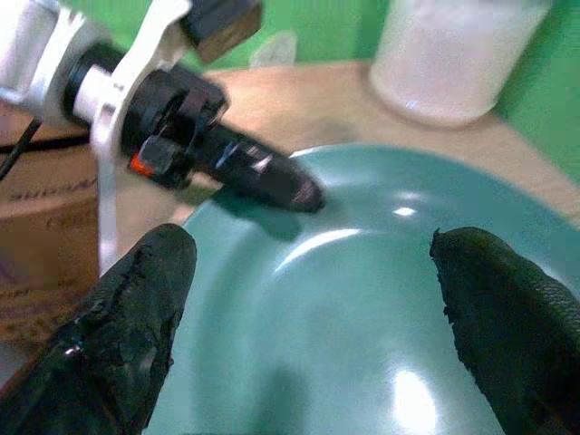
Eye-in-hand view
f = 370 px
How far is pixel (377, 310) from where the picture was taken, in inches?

Estimated at 7.0 in.

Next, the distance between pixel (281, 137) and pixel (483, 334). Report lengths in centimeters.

My estimate is 22.0 cm.

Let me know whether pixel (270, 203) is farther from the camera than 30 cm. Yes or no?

No

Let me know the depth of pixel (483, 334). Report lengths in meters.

The depth is 0.078 m.

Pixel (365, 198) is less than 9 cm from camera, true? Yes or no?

No

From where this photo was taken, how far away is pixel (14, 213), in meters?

Roughly 0.445 m from the viewpoint.

